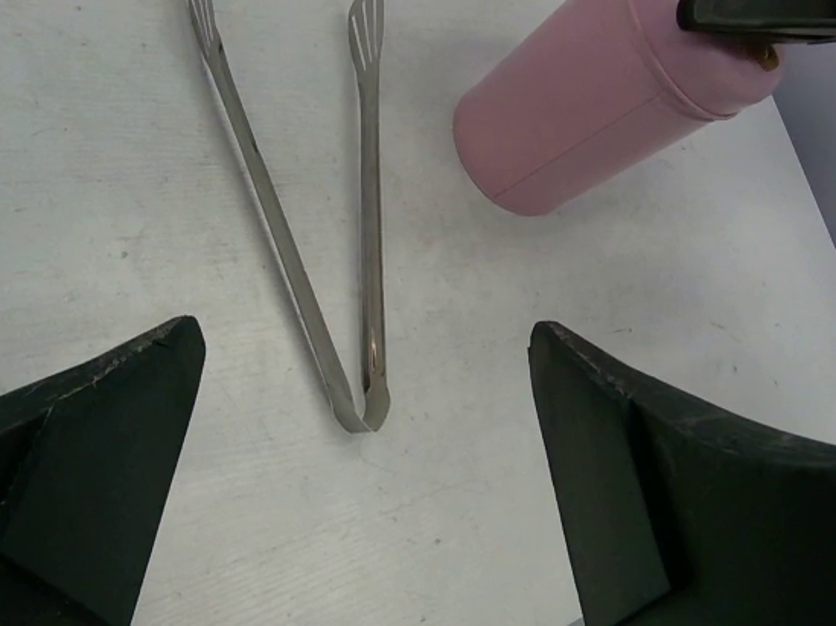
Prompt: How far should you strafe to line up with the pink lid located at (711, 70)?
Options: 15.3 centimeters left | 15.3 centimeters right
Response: 15.3 centimeters right

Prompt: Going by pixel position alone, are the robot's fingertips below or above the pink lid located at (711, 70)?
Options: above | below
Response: below

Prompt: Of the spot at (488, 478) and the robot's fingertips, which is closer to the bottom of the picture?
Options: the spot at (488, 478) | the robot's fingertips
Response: the spot at (488, 478)

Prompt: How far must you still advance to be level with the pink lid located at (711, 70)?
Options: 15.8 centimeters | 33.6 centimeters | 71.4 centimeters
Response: 15.8 centimeters

